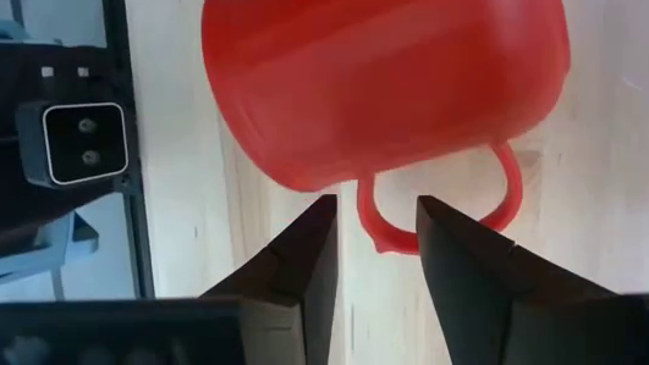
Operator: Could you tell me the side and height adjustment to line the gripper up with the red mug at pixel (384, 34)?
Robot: Left: 0.2 cm and up: 4.7 cm.
